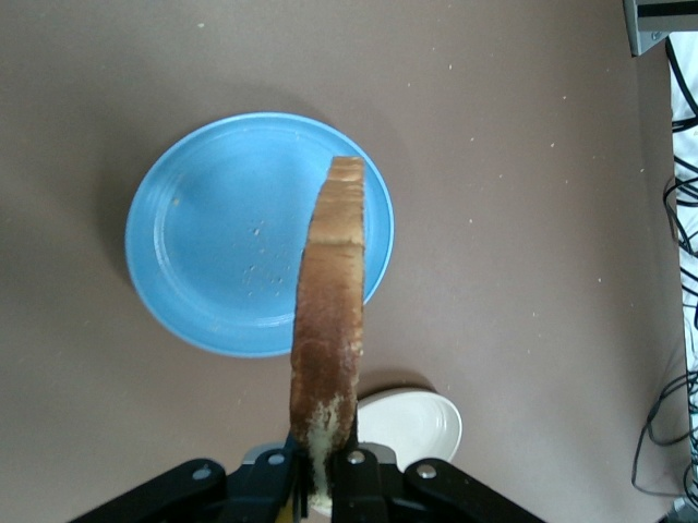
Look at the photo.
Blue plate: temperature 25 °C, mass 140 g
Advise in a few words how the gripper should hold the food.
Gently, without squashing it
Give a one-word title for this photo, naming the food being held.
Bread
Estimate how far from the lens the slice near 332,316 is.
4.5 inches
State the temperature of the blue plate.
25 °C
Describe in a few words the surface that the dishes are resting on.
A plain, brownish-grey flat surface
